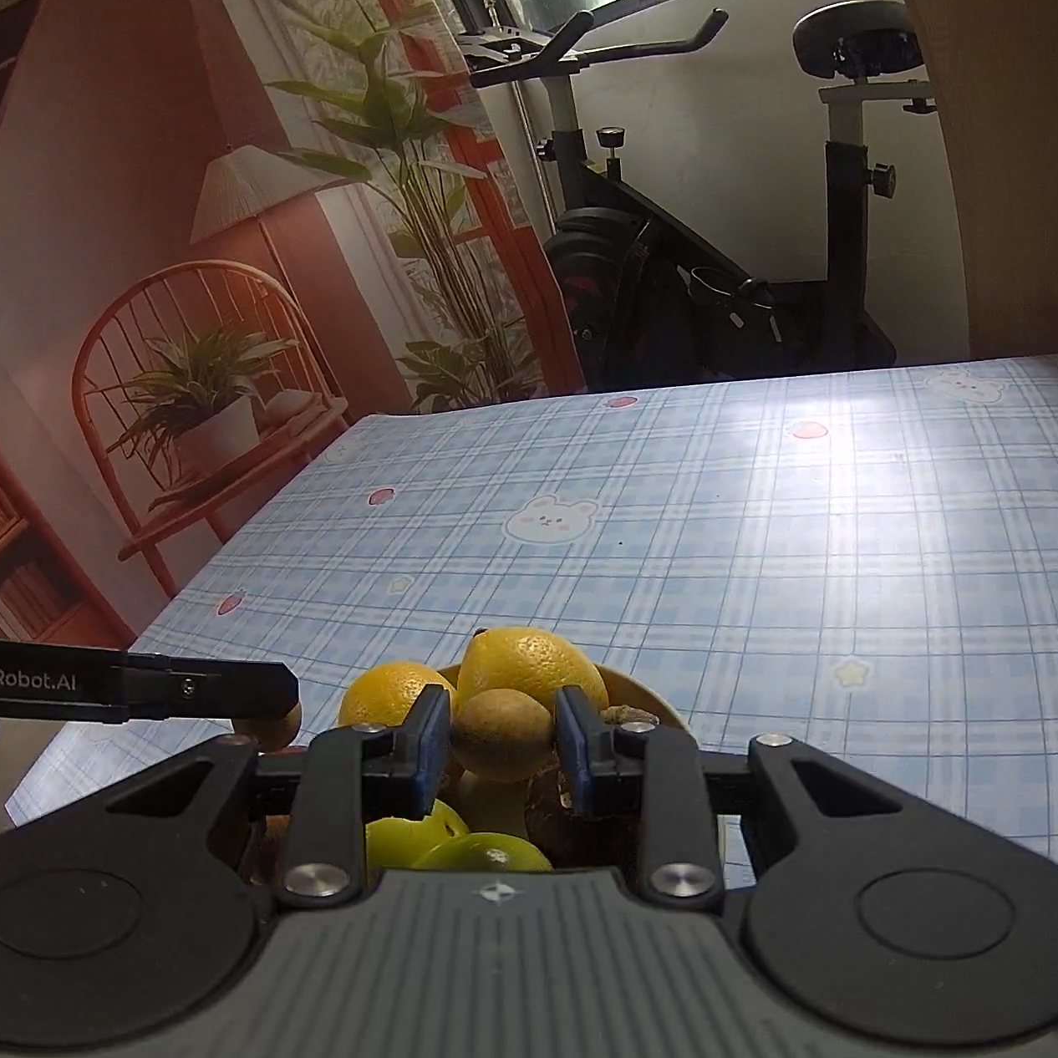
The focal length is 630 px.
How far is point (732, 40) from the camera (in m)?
0.881
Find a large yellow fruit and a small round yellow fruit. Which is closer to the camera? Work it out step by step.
Large yellow fruit: pixel (509, 658), depth ≈ 23.8 cm
Small round yellow fruit: pixel (504, 729), depth ≈ 12.5 cm
Compare the depths: 12.5 < 23.8
Closer to the camera: small round yellow fruit
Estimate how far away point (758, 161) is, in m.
1.057
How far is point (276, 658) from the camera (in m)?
0.410
